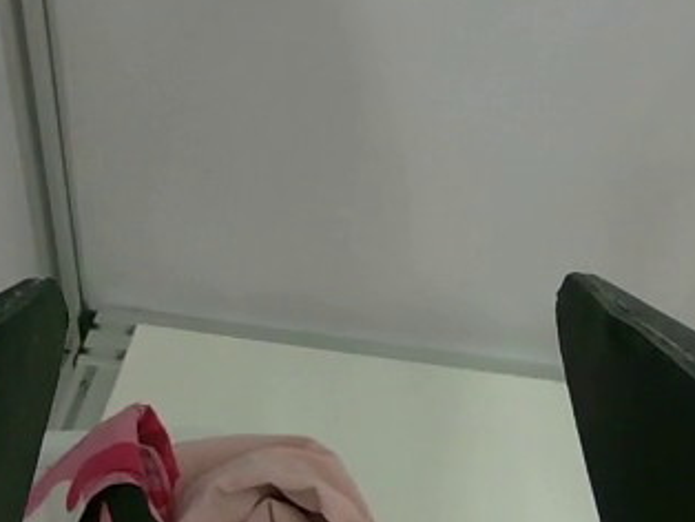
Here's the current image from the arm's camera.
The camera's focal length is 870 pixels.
how far away is point x=195, y=463 from the camera in this shot
Answer: 42.5 centimeters
Distance to point x=372, y=251 exceeds distance to point x=147, y=21 by how much?
Answer: 12.8 centimeters
What's the length of the vector from point x=147, y=21 to point x=83, y=361?
Answer: 31.2 centimeters
Please give distance of point x=505, y=483 from point x=372, y=251.
Answer: 20.7 centimeters
How far does the camera sit from point x=370, y=162?
Answer: 66.1 centimeters
Estimate depth: point x=83, y=361.
Answer: 74.7 centimeters
